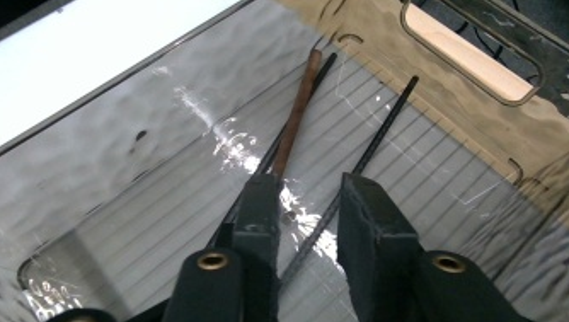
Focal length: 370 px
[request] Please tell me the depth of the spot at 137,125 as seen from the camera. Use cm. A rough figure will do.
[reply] 18
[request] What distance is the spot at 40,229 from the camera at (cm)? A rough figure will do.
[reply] 18
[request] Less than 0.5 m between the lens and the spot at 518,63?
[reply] yep
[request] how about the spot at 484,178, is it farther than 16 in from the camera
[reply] nope
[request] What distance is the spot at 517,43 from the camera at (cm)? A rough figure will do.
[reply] 18
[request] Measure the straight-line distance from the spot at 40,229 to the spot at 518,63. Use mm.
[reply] 266
